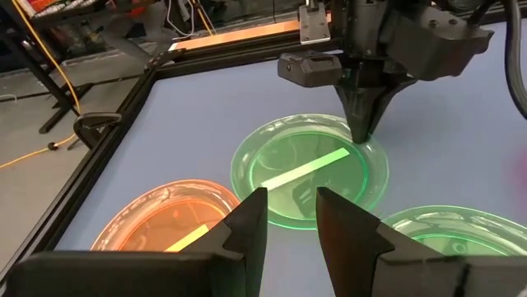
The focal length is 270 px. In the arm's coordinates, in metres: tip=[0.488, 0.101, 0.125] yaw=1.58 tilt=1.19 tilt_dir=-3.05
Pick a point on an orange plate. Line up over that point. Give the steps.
Orange plate: at (169, 219)
Going straight down, the gripper lands: below the picture
Offset right in the picture ≈ -0.133 m
Offset up in the picture ≈ 0.083 m
Picture right, in the arm's axes = (cos(yaw), sin(yaw)) = (cos(1.58), sin(1.58)) = (-0.009, 1.000)
Picture up, in the arm's axes = (-sin(yaw), cos(yaw)) = (-1.000, -0.009)
Move = offset right × picture right + offset up × picture up = -0.133 × (-0.009, 1.000) + 0.083 × (-1.000, -0.009) = (-0.082, -0.134) m
New position = tip + move = (0.488, 0.101) + (-0.082, -0.134) = (0.406, -0.033) m
Length of the move = √((-0.082)² + (-0.134)²) = 0.157 m
Lined up to begin with (within 0.02 m)? 0.157 ≥ 0.02, so no
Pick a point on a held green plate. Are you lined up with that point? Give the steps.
Held green plate: at (308, 169)
Going straight down, the gripper lands: below the picture
Offset right in the picture ≈ 0.010 m
Offset up in the picture ≈ 0.133 m
Picture right, in the arm's axes = (cos(yaw), sin(yaw)) = (cos(1.58), sin(1.58)) = (-0.009, 1.000)
Picture up, in the arm's axes = (-sin(yaw), cos(yaw)) = (-1.000, -0.009)
Move = offset right × picture right + offset up × picture up = 0.010 × (-0.009, 1.000) + 0.133 × (-1.000, -0.009) = (-0.133, 0.009) m
New position = tip + move = (0.488, 0.101) + (-0.133, 0.009) = (0.355, 0.110) m
Length of the move = √((-0.133)² + 0.009²) = 0.133 m
Lined up (within 0.02 m)? 0.133 ≥ 0.02, so no
